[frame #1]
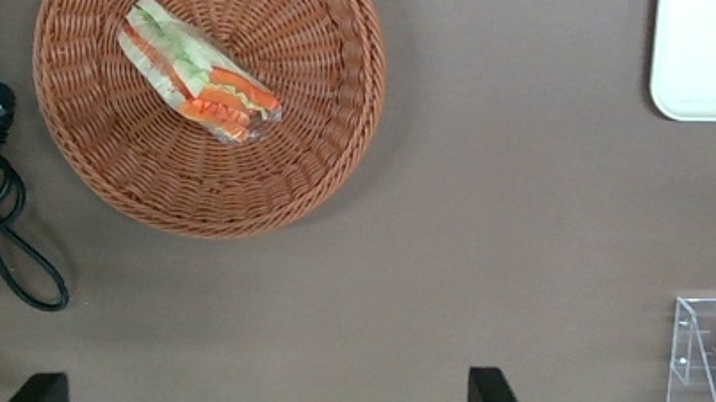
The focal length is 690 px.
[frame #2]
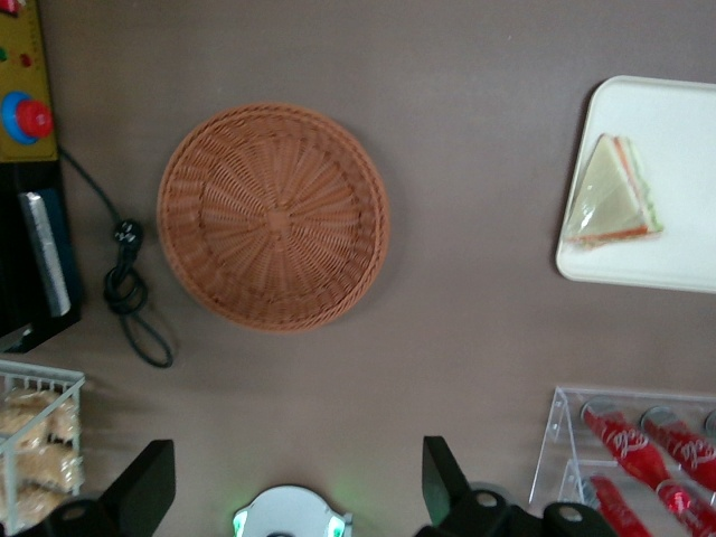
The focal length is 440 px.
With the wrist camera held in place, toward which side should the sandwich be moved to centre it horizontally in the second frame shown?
left

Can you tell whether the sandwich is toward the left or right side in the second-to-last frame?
left

